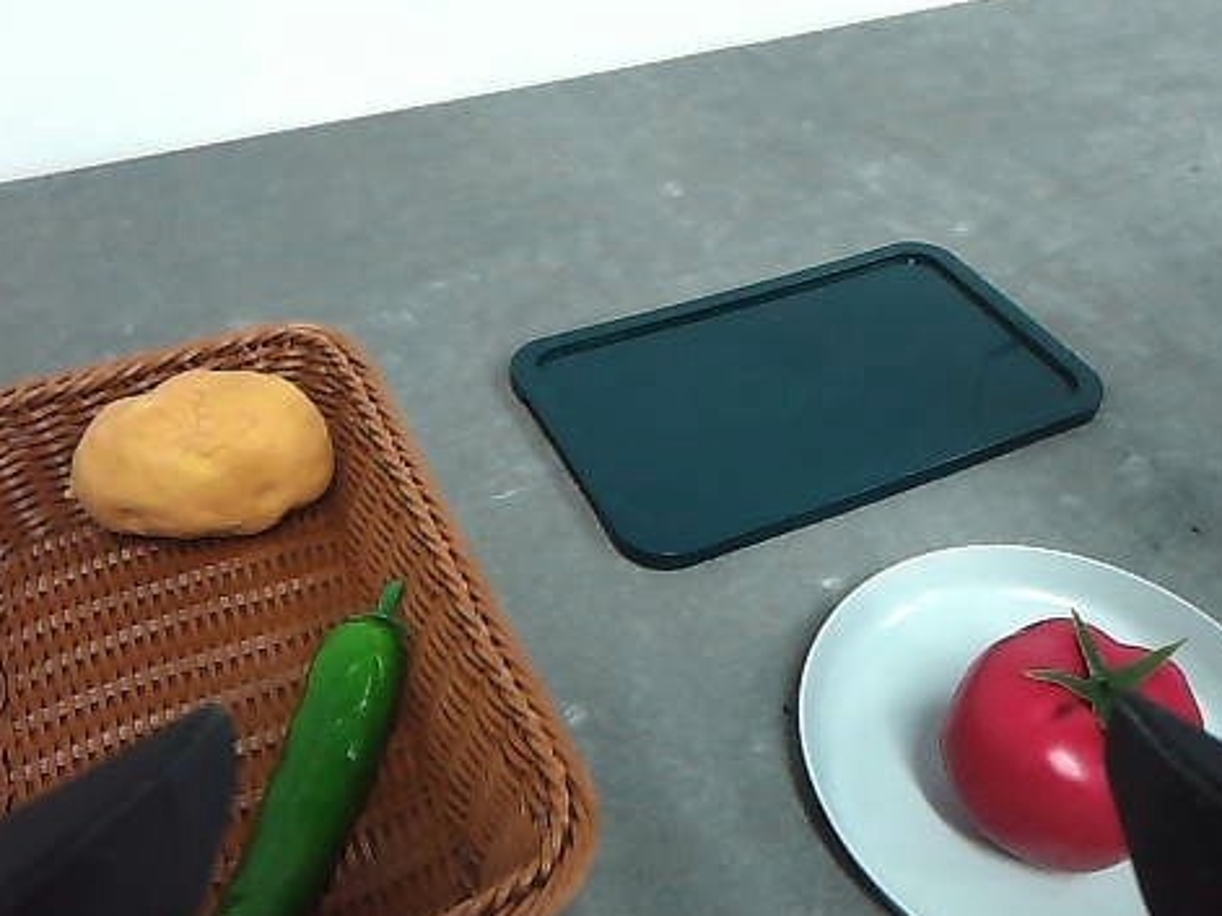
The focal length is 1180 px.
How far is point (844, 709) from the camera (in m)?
0.441
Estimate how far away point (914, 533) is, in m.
0.519
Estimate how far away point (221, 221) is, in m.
0.678
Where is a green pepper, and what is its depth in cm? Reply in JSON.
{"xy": [315, 782], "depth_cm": 37.1}
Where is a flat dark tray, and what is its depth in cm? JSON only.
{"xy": [810, 395], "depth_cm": 58.0}
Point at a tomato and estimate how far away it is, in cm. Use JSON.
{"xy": [1036, 748], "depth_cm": 36.8}
